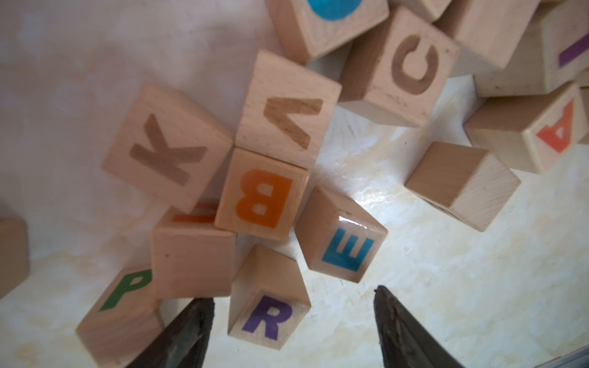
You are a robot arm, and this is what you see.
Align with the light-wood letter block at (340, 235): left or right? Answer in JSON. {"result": "right"}
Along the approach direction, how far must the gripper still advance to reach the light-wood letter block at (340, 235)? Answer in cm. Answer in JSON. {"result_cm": 0.6}
